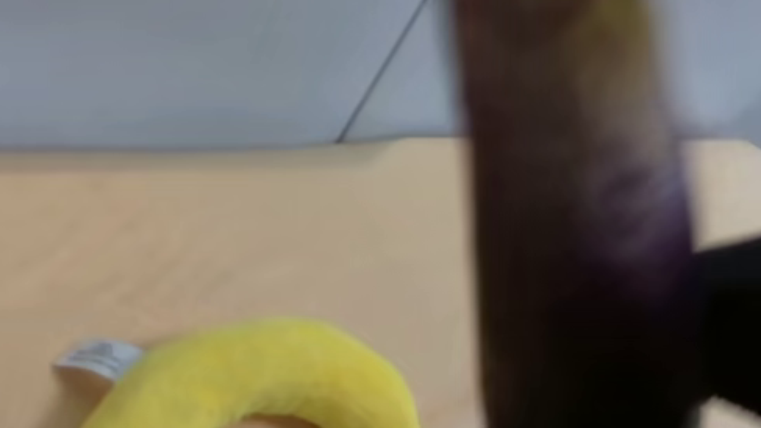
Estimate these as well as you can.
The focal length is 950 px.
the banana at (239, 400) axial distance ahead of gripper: 0.245 metres
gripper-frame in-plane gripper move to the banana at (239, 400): Left by 0.050 metres, down by 0.183 metres
